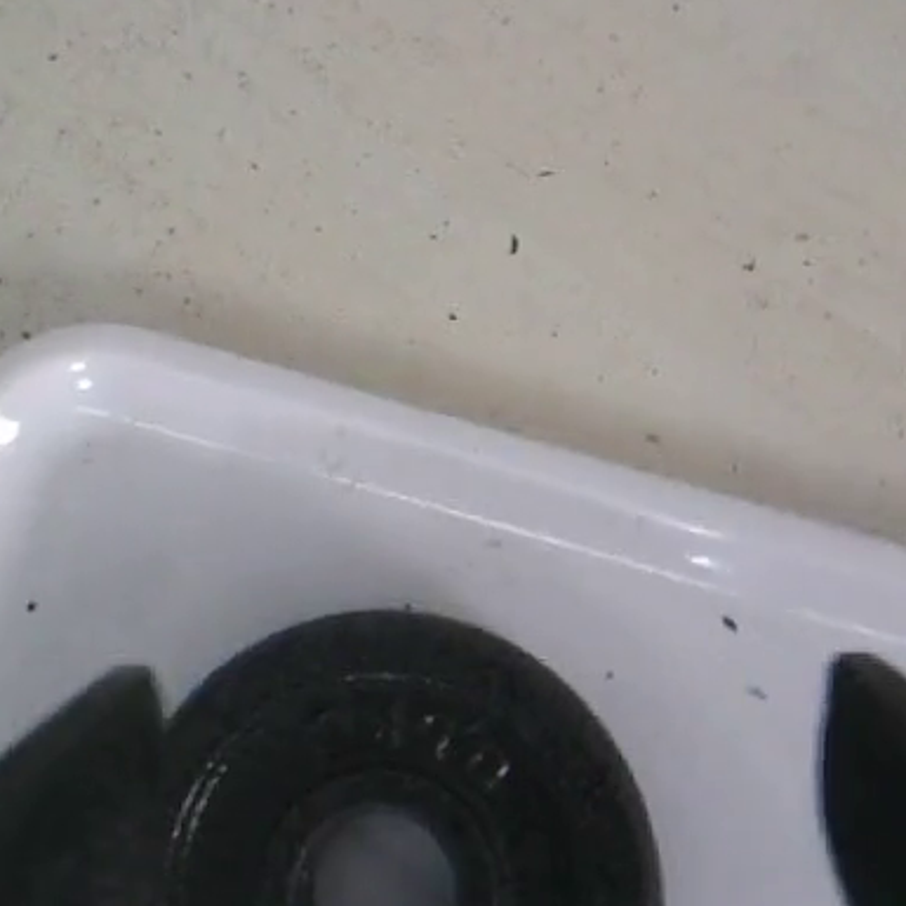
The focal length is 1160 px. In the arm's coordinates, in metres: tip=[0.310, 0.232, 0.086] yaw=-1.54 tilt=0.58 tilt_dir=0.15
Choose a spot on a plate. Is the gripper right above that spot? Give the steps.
Plate: at (396, 855)
Where the gripper would land: (532, 728)
Offset right in the picture ≈ -0.024 m
Offset up in the picture ≈ -0.022 m
Picture right, in the arm's axes = (cos(yaw), sin(yaw)) = (cos(-1.54), sin(-1.54)) = (0.031, -1.000)
Picture up, in the arm's axes = (-sin(yaw), cos(yaw)) = (1.000, 0.031)
Move = offset right × picture right + offset up × picture up = -0.024 × (0.031, -1.000) + (-0.022) × (1.000, 0.031) = (-0.023, 0.023) m
Target = tip + move = (0.310, 0.232) + (-0.023, 0.023) = (0.287, 0.255) m
Length of the move = √((-0.023)² + 0.023²) = 0.033 m
Lined up (within 0.02 m)? 0.033 ≥ 0.02, so no
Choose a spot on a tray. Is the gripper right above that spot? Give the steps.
Tray: at (335, 525)
Where the gripper would land: (532, 728)
Offset right in the picture ≈ -0.038 m
Offset up in the picture ≈ 0.035 m
Picture right, in the arm's axes = (cos(yaw), sin(yaw)) = (cos(-1.54), sin(-1.54)) = (0.031, -1.000)
Picture up, in the arm's axes = (-sin(yaw), cos(yaw)) = (1.000, 0.031)
Move = offset right × picture right + offset up × picture up = -0.038 × (0.031, -1.000) + 0.035 × (1.000, 0.031) = (0.034, 0.039) m
Target = tip + move = (0.310, 0.232) + (0.034, 0.039) = (0.344, 0.271) m
Length of the move = √(0.034² + 0.039²) = 0.052 m
Lined up (within 0.02 m)? 0.052 ≥ 0.02, so no
